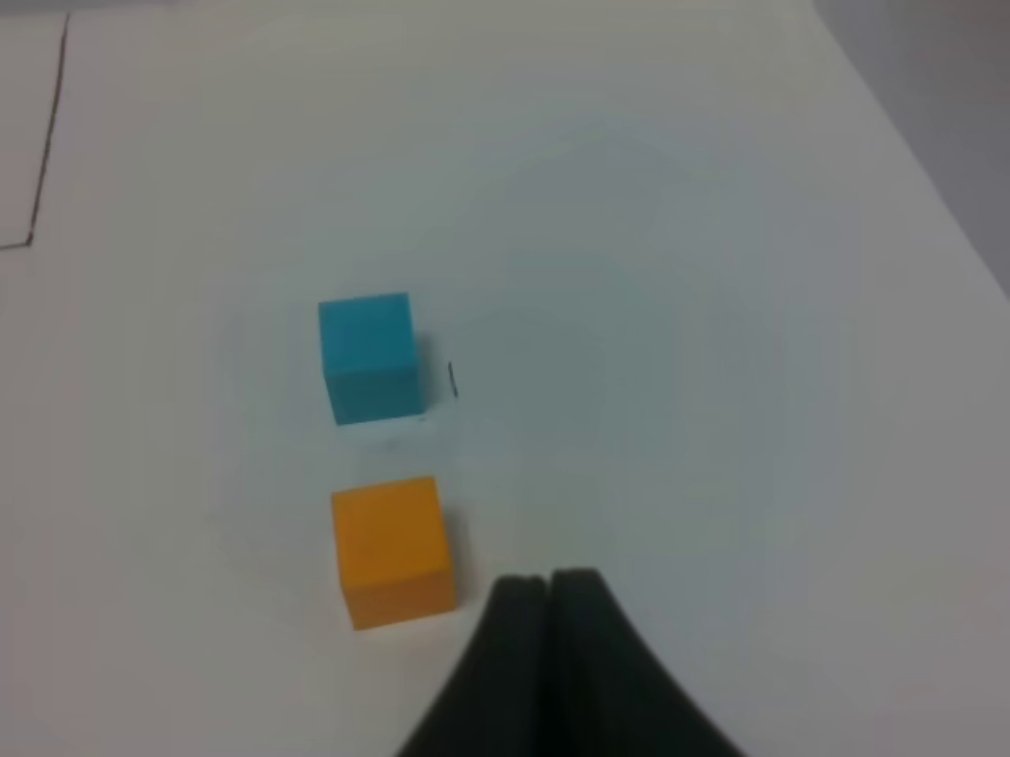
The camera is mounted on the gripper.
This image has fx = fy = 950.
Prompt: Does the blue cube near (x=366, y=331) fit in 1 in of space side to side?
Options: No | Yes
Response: No

